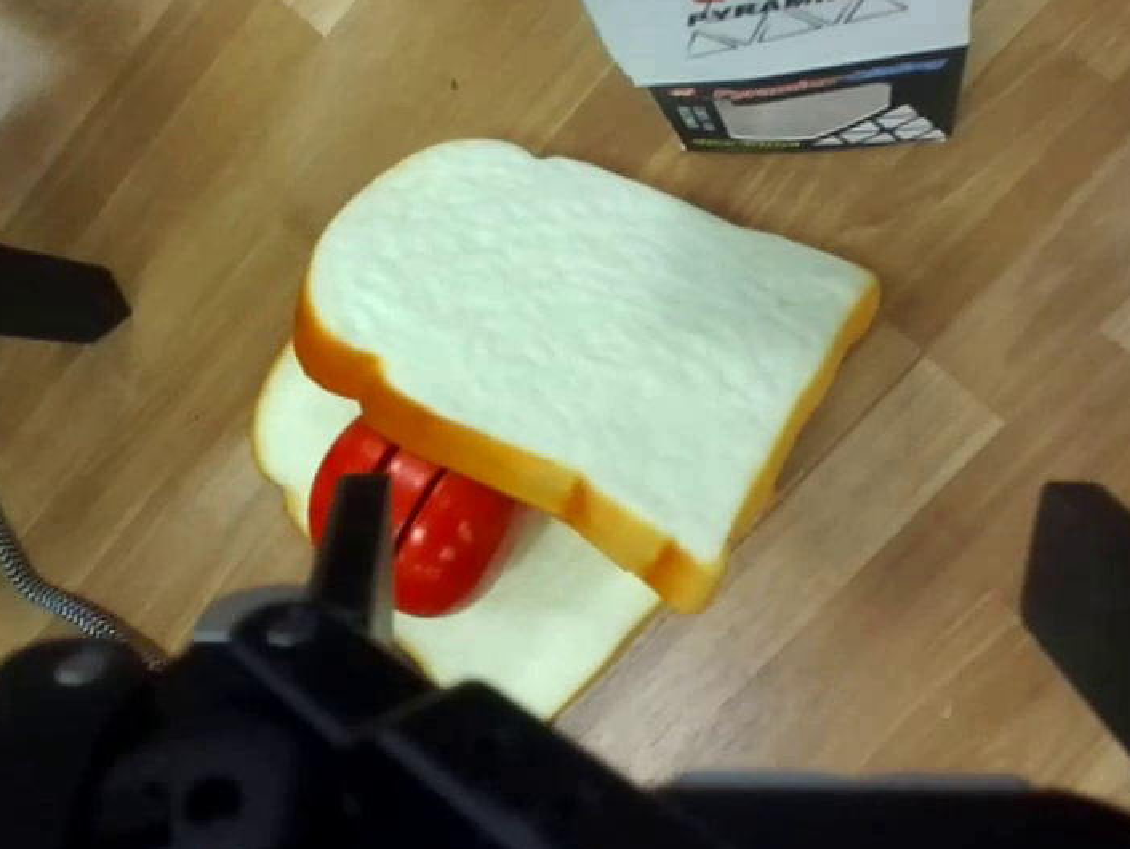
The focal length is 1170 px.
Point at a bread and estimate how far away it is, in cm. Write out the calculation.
Location: (668, 380)
Edges: (479, 480), (650, 189)
Apparent size = √((650 − 479)² + (480 − 189)²) = 338 px
Actual size ≈ 9.3 cm
Depth = focal length × actual size ÷ apparent size = 1170 × 9.3 ÷ 338 = 32.2 cm
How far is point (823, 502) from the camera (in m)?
0.325
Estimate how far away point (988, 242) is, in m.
0.315
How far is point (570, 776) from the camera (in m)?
0.088
